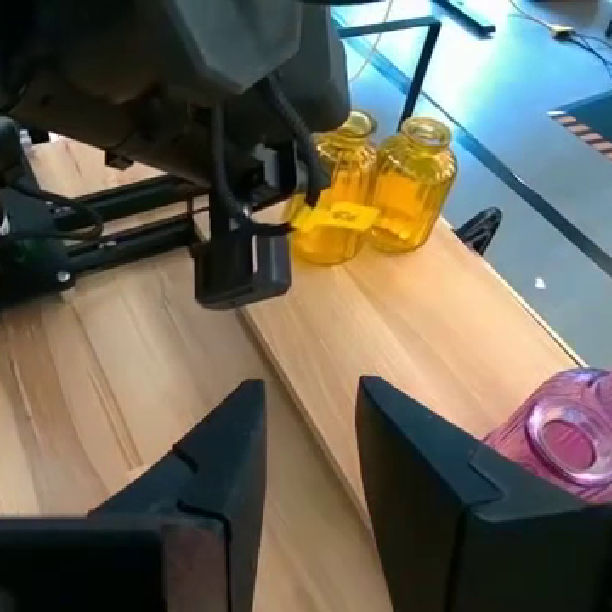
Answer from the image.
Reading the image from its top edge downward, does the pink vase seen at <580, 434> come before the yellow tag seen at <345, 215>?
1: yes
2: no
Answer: 2
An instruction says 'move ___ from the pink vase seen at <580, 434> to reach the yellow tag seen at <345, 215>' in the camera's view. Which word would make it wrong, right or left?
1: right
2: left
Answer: 1
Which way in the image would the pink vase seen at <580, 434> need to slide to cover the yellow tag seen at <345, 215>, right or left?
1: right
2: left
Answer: 2
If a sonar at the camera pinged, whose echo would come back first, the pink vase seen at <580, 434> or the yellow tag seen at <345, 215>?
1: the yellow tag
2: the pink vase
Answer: 2
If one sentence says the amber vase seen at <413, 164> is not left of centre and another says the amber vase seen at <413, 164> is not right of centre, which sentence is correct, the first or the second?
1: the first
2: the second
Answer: 1
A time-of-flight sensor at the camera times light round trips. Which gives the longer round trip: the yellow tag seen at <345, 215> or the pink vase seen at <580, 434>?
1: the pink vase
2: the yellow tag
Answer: 2
